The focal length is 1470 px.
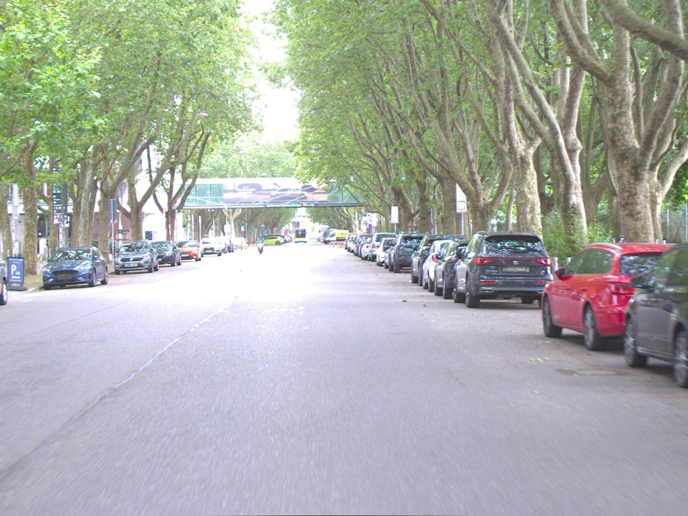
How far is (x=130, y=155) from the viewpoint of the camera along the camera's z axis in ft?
259

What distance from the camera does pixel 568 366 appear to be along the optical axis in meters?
17.3

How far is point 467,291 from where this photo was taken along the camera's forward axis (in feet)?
114

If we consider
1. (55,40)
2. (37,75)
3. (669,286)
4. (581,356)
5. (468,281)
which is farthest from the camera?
(37,75)

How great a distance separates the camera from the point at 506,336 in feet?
73.2

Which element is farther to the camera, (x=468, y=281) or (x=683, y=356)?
(x=468, y=281)

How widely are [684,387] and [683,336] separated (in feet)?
1.77

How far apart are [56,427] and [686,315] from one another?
639 centimetres

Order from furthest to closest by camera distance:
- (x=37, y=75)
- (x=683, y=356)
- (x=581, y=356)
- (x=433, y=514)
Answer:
(x=37, y=75) → (x=581, y=356) → (x=683, y=356) → (x=433, y=514)

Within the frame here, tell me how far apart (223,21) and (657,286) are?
6163cm

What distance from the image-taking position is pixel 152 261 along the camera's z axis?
69227 mm

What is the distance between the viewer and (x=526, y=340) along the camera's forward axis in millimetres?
21357

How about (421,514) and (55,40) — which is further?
(55,40)

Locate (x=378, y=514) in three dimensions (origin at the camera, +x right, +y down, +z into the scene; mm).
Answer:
(190, 1396, 8083)

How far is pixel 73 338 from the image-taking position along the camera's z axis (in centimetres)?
2302

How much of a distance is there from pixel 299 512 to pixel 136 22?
54.6 metres

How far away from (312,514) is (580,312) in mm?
13095

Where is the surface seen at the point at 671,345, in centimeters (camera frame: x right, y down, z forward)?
(349, 93, 1576)

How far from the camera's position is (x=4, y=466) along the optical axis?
9806 millimetres

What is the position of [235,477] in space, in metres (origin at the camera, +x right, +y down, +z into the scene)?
(-0.69, 1.38, 9.38)

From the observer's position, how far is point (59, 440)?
1128 cm

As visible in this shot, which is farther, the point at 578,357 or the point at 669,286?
the point at 578,357

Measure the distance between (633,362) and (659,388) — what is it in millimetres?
3253
